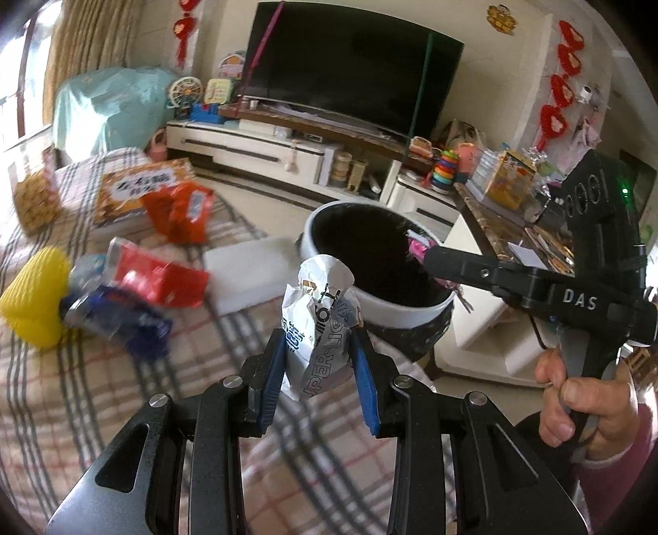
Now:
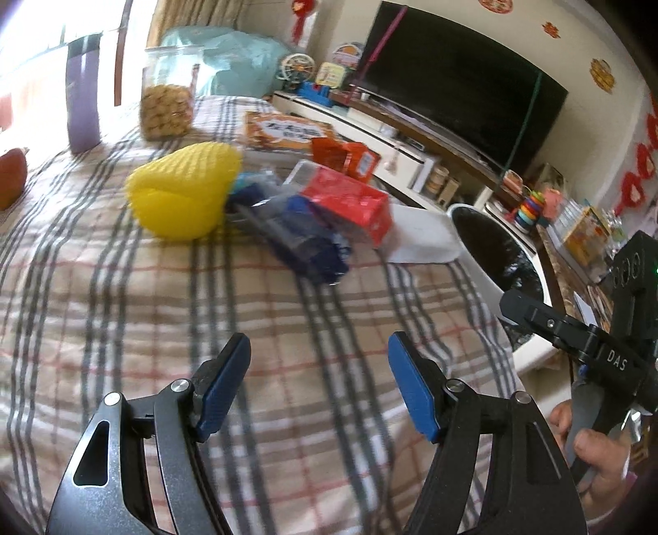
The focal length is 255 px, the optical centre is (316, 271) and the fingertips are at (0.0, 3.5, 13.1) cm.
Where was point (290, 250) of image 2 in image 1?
[109, 341]
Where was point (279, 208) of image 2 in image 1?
[87, 307]
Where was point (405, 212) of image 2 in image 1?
[233, 253]
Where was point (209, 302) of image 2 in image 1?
[75, 399]
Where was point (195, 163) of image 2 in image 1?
[28, 285]
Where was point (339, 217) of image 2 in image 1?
[140, 296]
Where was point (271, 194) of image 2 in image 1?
[83, 292]
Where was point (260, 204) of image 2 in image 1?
[76, 308]
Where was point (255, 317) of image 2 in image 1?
[105, 407]
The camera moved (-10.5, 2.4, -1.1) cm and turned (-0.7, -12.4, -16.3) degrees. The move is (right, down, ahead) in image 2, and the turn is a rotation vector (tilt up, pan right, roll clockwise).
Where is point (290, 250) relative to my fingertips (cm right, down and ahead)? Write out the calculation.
Same point in image 1: (109, 341)
Lens distortion: too large to triangulate
Estimated depth: about 17.2 cm
Right of the camera = (x - centre x) * depth / focal length = (290 - 316) * 17.2 / 255 = -1.8 cm
Down from the camera = (y - centre y) * depth / focal length = (250 - 271) * 17.2 / 255 = -1.4 cm
Offset = (right, down, depth) - fingertips = (-1.8, -1.4, 17.2) - (0.0, 3.5, 13.1) = (-1.8, -4.9, 4.1) cm
Would closing now pinch that exact spot? no
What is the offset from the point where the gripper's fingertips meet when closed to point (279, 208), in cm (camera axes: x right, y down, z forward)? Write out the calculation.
Same point in image 1: (87, 307)
Lens distortion: too large to triangulate
Estimated depth: about 16.4 cm
Right of the camera = (x - centre x) * depth / focal length = (279 - 316) * 16.4 / 255 = -2.4 cm
Down from the camera = (y - centre y) * depth / focal length = (208 - 271) * 16.4 / 255 = -4.1 cm
Offset = (right, down, depth) - fingertips = (-2.4, -4.1, 16.4) - (0.0, 3.5, 13.1) = (-2.4, -7.6, 3.3) cm
Would closing now pinch that exact spot? no
